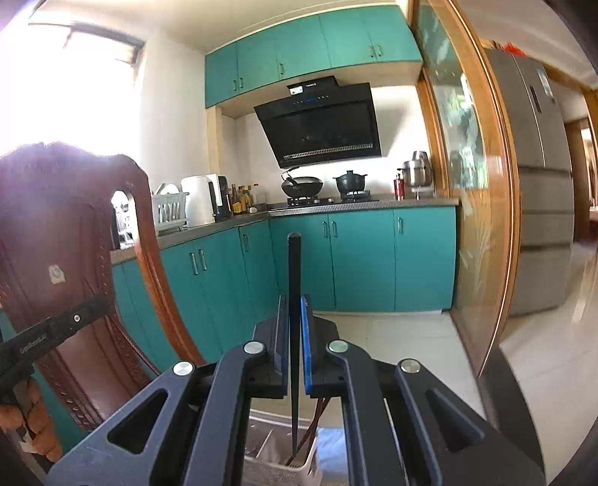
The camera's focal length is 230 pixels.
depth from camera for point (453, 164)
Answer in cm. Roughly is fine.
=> The depth is 118 cm.
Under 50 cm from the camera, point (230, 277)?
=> no
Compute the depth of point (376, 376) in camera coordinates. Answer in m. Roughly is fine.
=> I'd say 0.06 m.
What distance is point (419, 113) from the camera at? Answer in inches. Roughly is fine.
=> About 59 in.
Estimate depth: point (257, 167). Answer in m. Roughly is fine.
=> Looks like 1.99 m.
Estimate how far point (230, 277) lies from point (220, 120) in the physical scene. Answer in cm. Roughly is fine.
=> Just about 136 cm.
